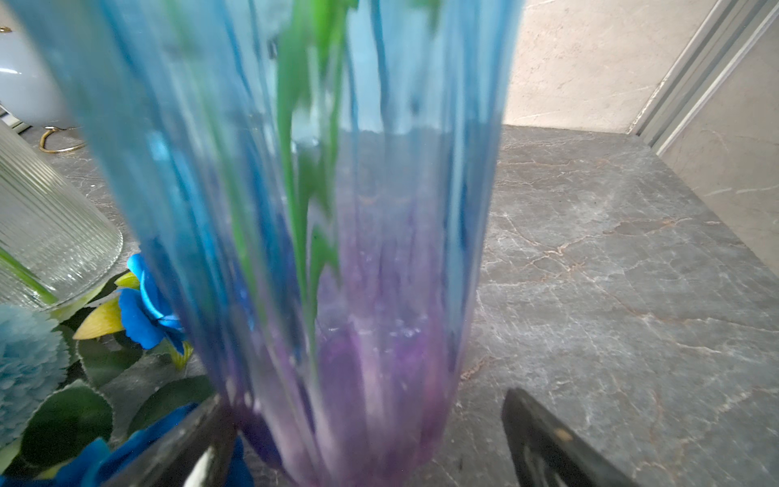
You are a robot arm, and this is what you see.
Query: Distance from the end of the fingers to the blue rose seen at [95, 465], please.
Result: The blue rose seen at [95, 465] is 9.9 cm away.
